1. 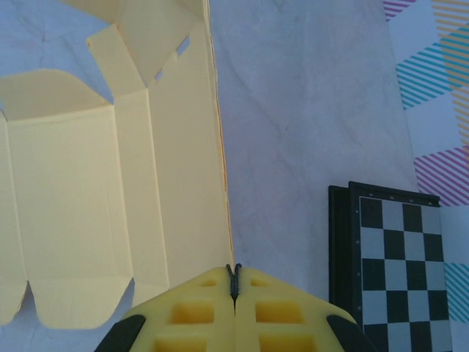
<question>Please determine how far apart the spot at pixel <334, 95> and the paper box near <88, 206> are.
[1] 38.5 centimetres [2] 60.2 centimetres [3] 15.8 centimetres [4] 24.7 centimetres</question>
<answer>[1] 38.5 centimetres</answer>
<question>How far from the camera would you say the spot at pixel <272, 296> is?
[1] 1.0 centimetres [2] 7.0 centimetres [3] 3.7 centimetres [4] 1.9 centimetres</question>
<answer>[2] 7.0 centimetres</answer>
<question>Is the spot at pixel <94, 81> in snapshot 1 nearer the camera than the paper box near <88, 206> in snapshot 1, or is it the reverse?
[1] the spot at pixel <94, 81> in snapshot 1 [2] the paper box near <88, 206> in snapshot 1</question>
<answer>[2] the paper box near <88, 206> in snapshot 1</answer>
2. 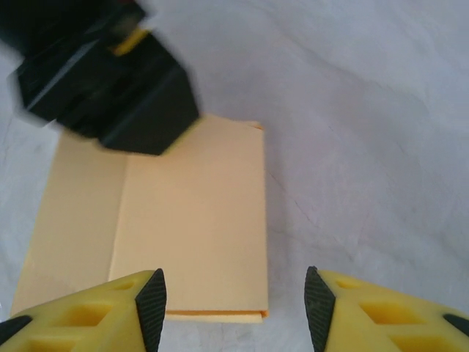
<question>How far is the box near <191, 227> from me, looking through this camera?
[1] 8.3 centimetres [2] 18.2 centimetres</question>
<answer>[2] 18.2 centimetres</answer>
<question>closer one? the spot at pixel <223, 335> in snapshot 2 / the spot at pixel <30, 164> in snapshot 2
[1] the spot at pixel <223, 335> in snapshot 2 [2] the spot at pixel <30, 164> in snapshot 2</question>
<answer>[1] the spot at pixel <223, 335> in snapshot 2</answer>
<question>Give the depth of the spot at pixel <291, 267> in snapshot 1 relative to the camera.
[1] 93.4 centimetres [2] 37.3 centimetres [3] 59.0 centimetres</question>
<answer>[2] 37.3 centimetres</answer>
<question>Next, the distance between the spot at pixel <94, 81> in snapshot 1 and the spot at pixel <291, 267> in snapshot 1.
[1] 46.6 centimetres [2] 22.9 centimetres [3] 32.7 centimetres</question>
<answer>[3] 32.7 centimetres</answer>
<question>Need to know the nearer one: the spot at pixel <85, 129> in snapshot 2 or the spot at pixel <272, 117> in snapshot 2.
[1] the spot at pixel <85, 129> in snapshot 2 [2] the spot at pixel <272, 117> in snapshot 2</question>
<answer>[1] the spot at pixel <85, 129> in snapshot 2</answer>
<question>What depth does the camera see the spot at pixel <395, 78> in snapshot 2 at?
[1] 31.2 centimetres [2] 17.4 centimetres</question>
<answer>[1] 31.2 centimetres</answer>
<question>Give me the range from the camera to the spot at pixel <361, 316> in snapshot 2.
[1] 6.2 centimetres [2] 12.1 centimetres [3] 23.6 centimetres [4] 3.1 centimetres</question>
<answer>[1] 6.2 centimetres</answer>
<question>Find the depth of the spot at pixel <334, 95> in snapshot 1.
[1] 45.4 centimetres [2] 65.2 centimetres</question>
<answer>[1] 45.4 centimetres</answer>
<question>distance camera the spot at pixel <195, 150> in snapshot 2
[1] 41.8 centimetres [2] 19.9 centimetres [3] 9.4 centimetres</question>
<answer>[2] 19.9 centimetres</answer>
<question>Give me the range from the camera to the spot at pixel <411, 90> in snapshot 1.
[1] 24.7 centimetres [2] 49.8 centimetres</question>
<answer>[2] 49.8 centimetres</answer>
